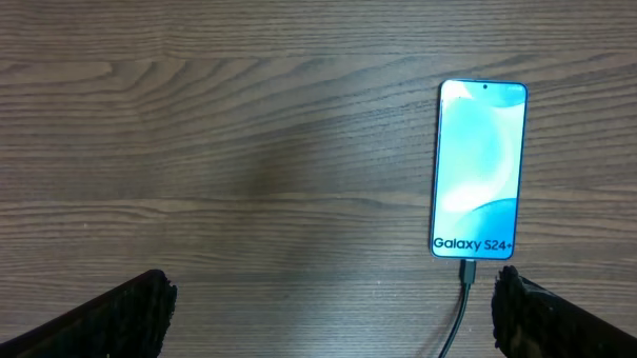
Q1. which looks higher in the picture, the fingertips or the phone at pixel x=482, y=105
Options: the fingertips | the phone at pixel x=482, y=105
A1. the phone at pixel x=482, y=105

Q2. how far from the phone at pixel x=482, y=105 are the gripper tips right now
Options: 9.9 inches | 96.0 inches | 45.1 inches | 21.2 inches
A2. 9.9 inches

